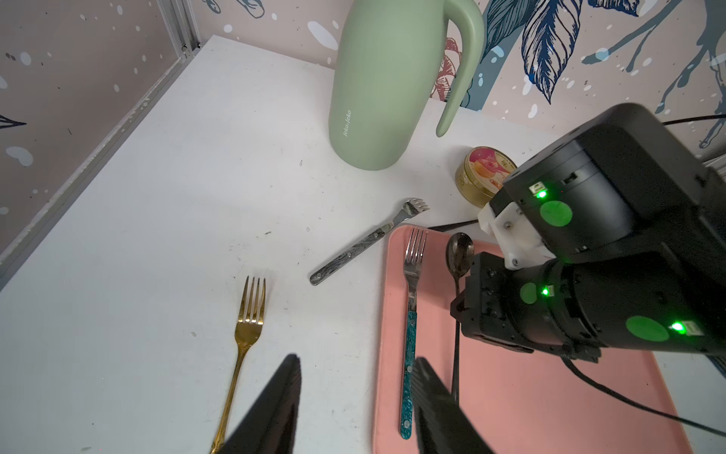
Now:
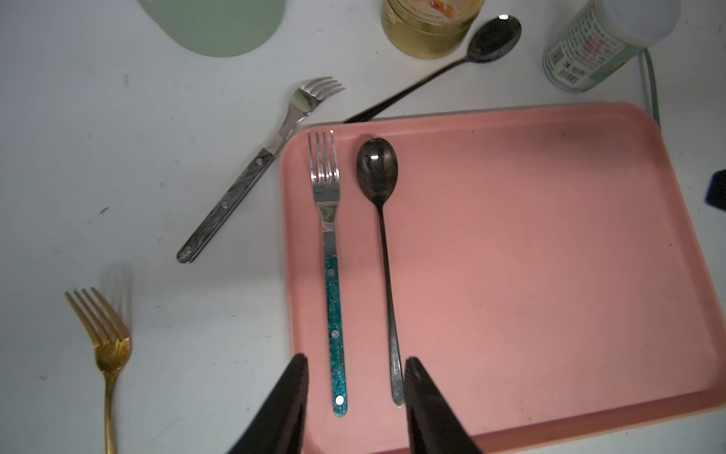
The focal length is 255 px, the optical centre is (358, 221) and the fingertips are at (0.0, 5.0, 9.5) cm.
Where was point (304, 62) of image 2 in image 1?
[408, 187]
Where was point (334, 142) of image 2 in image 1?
[424, 237]
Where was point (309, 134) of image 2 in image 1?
[410, 228]
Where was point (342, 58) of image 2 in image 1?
[429, 192]
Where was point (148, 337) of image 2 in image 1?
[273, 328]
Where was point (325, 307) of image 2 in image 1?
[403, 346]
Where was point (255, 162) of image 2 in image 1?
[373, 234]
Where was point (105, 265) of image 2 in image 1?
[258, 267]
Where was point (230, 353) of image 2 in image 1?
[328, 361]
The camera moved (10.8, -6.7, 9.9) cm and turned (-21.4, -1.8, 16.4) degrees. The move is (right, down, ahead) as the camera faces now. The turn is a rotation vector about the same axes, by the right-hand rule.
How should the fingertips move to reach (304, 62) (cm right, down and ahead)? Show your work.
Same point in image 1: (408, 187)
Lens distortion: small
Without the rotation = (408, 187) rotated by (21.4, 1.8, -16.4) degrees = (396, 63)
Disparity in x = 396 - 304 = 92 px
Pixels from centre = 396 - 358 = 38 px
Depth = (focal length · move right - pixels from centre · move ahead) / disparity = (255 · 10.8 - 38 · 9.9) / 92 = (2754 - 376.2) / 92 = 2377.8 / 92 = 25.8 cm
Right of the camera ≈ -5.4 cm
Down from the camera ≈ -15.1 cm
From the fingertips = (right, down, depth) - fingertips = (-5.4, -15.1, 25.8) - (0.0, 5.0, 9.5) = (-5.4, -20.1, 16.3) cm
Between the fingers? no
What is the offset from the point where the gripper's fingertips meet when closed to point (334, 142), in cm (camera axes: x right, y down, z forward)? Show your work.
Same point in image 1: (424, 237)
Lens distortion: small
Without the rotation = (424, 237) rotated by (21.4, 1.8, -16.4) degrees = (425, 118)
Disparity in x = 425 - 334 = 91 px
Pixels from centre = 425 - 358 = 67 px
Depth = (focal length · move right - pixels from centre · move ahead) / disparity = (255 · 10.8 - 67 · 9.9) / 91 = (2754 - 663.3) / 91 = 2090.7 / 91 = 23.0 cm
Right of the camera ≈ -2.2 cm
Down from the camera ≈ -6.7 cm
From the fingertips = (right, down, depth) - fingertips = (-2.2, -6.7, 23.0) - (0.0, 5.0, 9.5) = (-2.2, -11.7, 13.5) cm
Between the fingers? no
